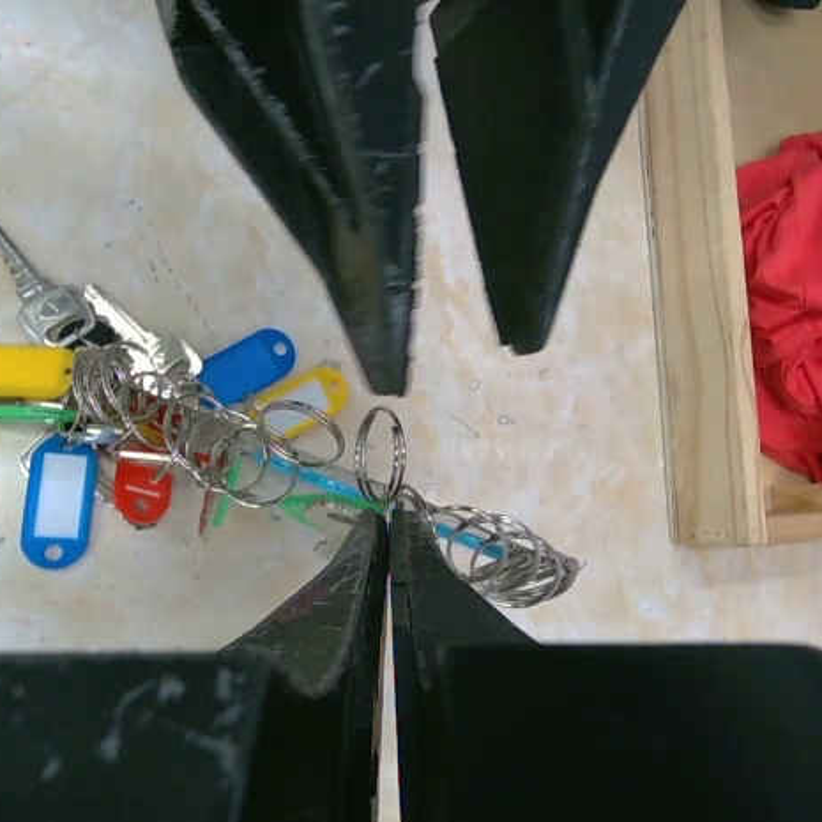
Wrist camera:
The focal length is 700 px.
Prompt: to avoid bumping into the red-tagged key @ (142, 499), should the gripper go left or right?
Response: right

Prompt: which way should the gripper go, right or left, to give the blue tag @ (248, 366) more room?
Response: right

Prompt: Does a forward move of 0.088 meters take the gripper's fingertips past the blue tag? Reply YES or NO.
Response: NO

Prompt: Say the robot moves its gripper 0.1 meters forward in the direction it's pointing. Would the fingertips end up past where they'd be level with the red-tagged key? Reply YES or NO.
Response: YES

Prompt: If the red-tagged key is your reference, is the blue tag up or down in this image?
Response: up

